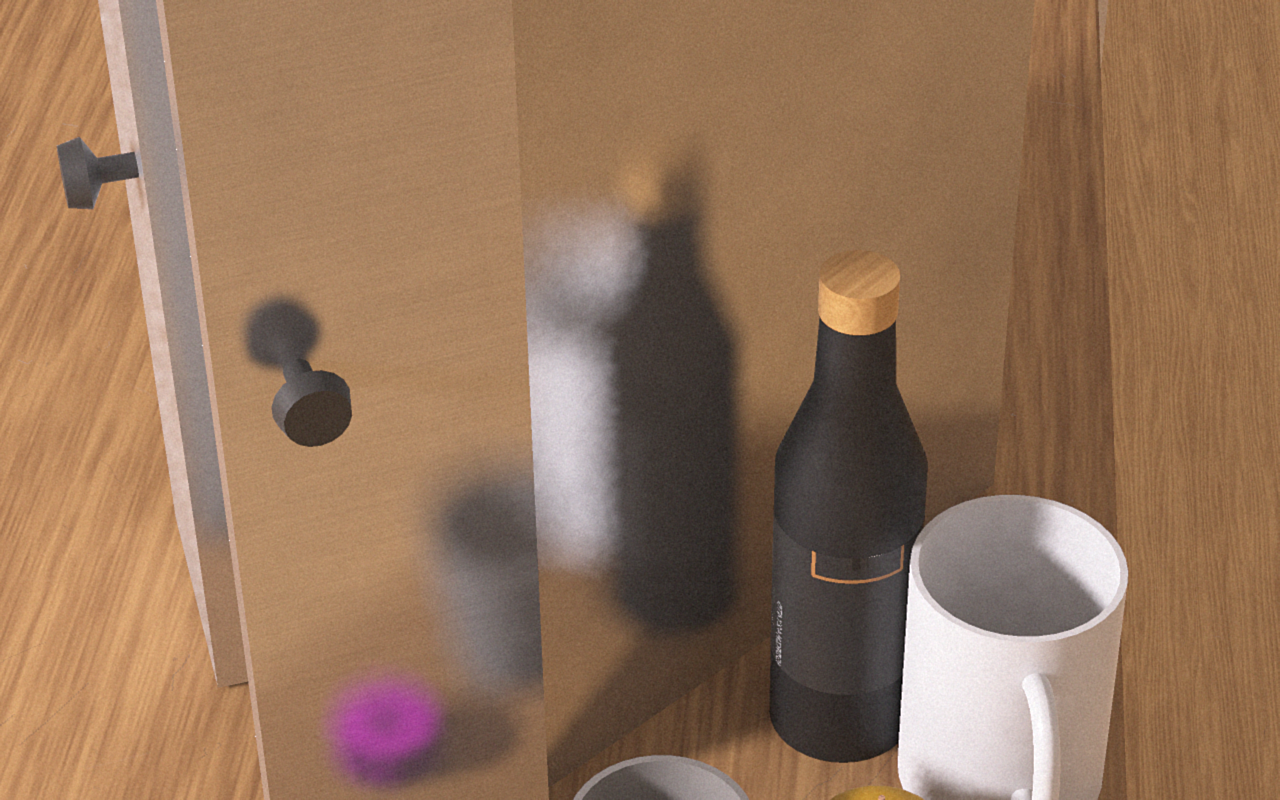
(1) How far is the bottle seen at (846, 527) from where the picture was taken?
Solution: 114.5 cm from the camera.
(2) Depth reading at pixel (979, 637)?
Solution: Estimated at 112.5 cm.
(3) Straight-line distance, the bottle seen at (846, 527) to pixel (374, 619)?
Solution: They're about 18.5 cm apart.
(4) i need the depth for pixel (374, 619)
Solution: Somewhere near 111.2 cm.
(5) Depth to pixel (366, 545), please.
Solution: Roughly 108.8 cm.
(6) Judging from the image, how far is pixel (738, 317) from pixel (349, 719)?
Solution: Roughly 21.6 cm.
